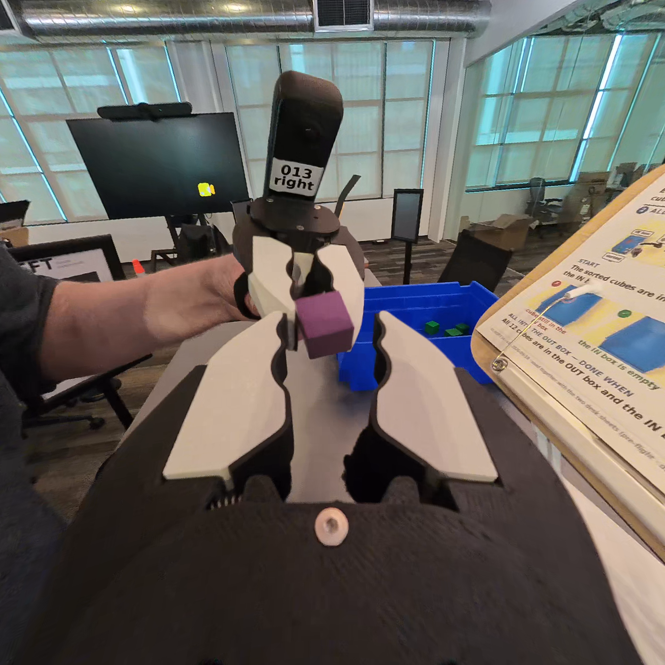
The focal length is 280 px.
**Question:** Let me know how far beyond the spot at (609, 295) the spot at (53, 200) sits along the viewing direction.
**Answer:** In this image, the spot at (53, 200) is behind the spot at (609, 295) by roughly 3.81 m.

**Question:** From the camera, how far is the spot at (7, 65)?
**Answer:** The estimated depth of the spot at (7, 65) from the camera is 3.33 m.

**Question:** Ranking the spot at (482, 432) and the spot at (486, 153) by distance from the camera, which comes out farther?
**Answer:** When the spot at (482, 432) and the spot at (486, 153) are compared by camera distance, the farther is the spot at (486, 153).

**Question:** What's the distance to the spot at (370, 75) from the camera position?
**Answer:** The spot at (370, 75) appears at a camera distance of 4.13 m.

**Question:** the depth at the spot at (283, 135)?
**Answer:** The camera sees the spot at (283, 135) at a depth of 0.19 m.

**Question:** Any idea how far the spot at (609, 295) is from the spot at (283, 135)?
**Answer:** As the crow flies, the spot at (609, 295) to the spot at (283, 135) is 0.26 m.

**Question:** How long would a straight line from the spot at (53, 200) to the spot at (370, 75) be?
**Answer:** From the spot at (53, 200) to the spot at (370, 75) it is 4.95 m.

